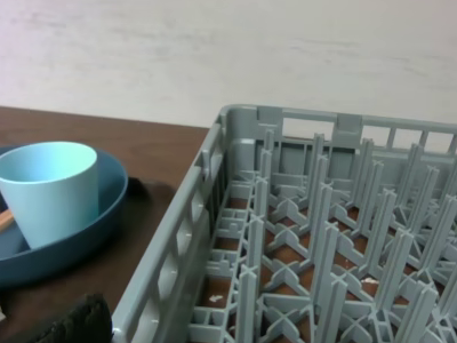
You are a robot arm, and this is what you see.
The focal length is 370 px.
Input: How should I move, left or right, to get my gripper in line with the blue plate at (5,264)?
Output: Left, I think.
Input: The blue plate at (5,264) — depth in millimetres?
Output: I'd say 262 millimeters.
